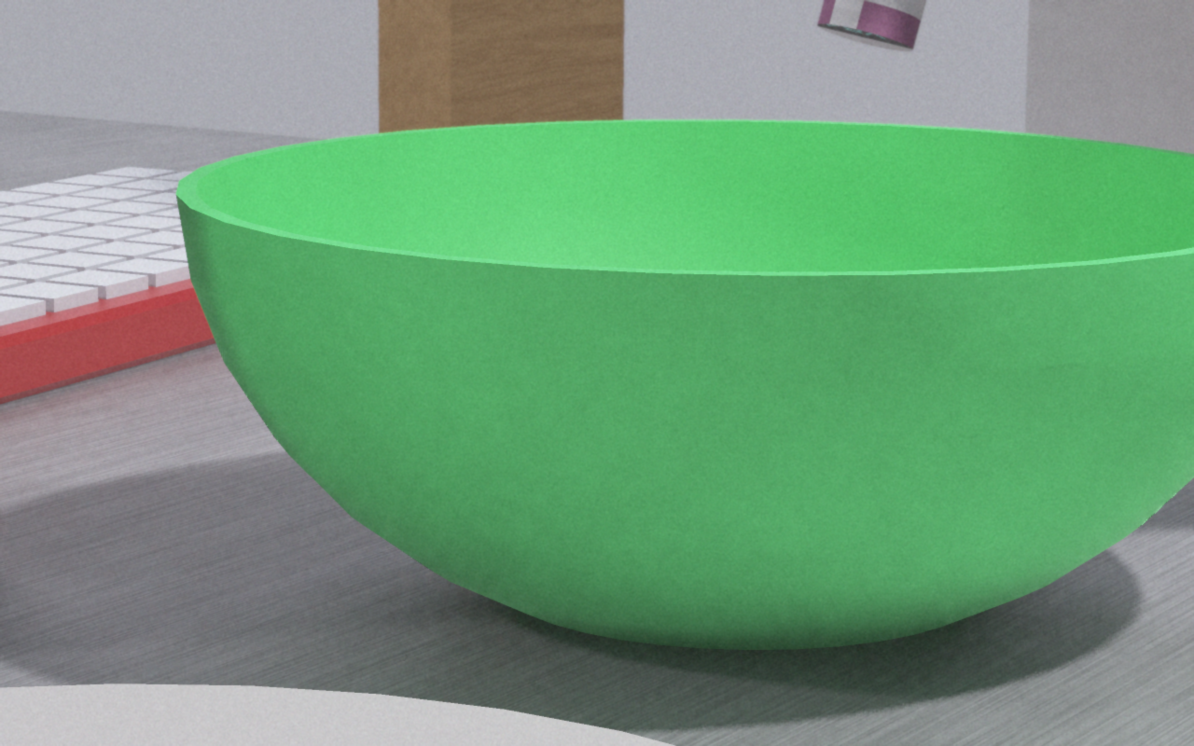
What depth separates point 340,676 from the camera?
19.42 inches

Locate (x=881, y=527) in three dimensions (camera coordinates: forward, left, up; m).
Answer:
(0.470, -0.040, -0.022)

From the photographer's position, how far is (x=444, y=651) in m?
0.507

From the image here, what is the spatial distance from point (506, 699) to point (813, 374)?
70mm

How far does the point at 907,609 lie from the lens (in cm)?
49.4

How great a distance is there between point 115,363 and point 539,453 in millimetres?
272

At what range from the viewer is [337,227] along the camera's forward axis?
0.586 metres

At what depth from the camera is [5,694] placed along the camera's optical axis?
0.425m

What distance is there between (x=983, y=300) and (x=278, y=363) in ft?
0.349

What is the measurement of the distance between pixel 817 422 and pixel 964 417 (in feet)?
0.068

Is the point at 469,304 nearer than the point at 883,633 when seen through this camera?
Yes

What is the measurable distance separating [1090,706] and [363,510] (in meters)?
0.112

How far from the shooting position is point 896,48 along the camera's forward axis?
1.020 meters

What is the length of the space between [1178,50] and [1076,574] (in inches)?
188.20

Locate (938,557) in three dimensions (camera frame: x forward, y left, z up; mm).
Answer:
(479, -49, -26)

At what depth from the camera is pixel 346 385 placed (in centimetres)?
47.9

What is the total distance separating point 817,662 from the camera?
50.3 cm

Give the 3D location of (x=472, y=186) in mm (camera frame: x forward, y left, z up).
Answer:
(608, 23, 34)

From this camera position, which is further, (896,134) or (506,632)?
(896,134)

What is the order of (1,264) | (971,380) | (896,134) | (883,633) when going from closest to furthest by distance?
(971,380)
(883,633)
(896,134)
(1,264)

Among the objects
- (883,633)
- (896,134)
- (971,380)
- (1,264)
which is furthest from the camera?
(1,264)

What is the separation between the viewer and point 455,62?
337.0 cm
